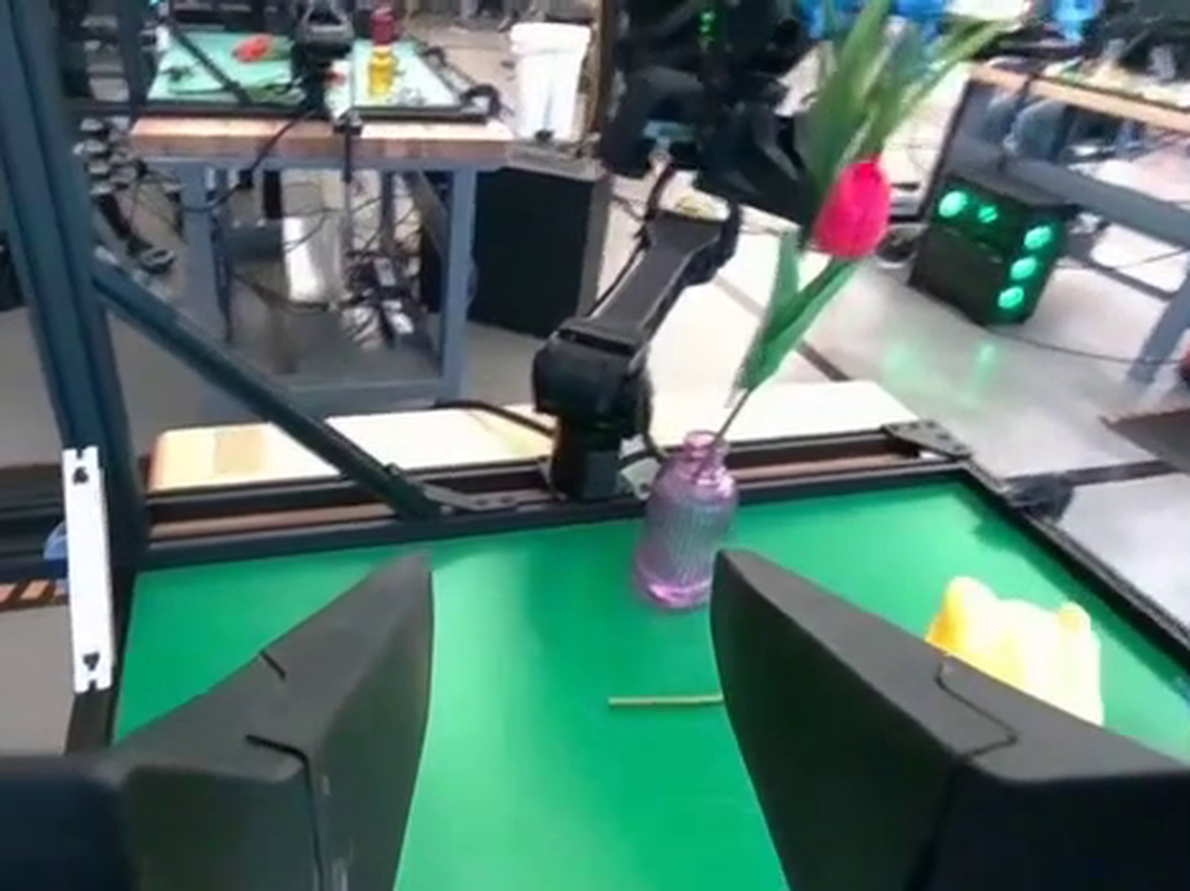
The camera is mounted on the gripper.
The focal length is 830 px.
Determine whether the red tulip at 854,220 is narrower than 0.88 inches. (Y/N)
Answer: N
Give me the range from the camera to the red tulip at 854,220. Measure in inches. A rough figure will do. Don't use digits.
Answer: Nineteen inches
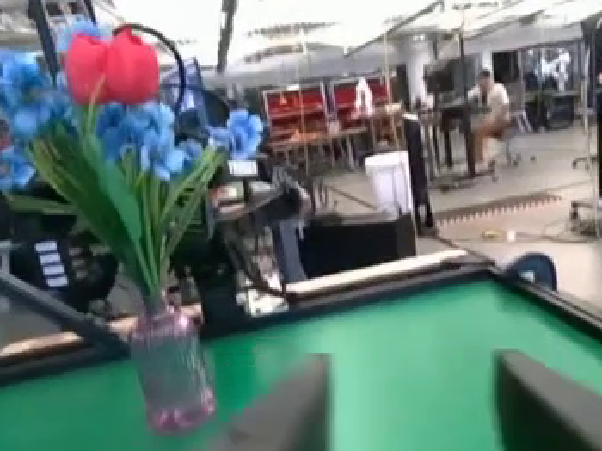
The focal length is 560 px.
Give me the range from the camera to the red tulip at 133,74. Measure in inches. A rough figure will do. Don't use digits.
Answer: Seventeen inches
